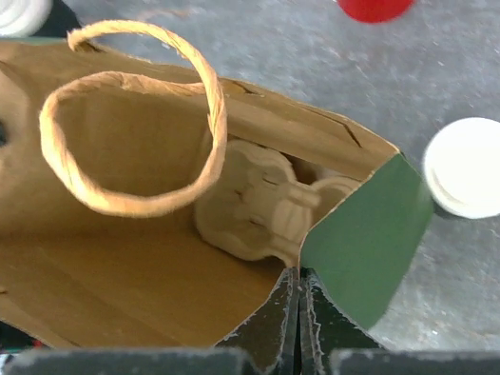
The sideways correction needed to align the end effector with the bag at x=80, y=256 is 13.3 cm left.
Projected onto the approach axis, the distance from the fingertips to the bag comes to 6.1 cm.
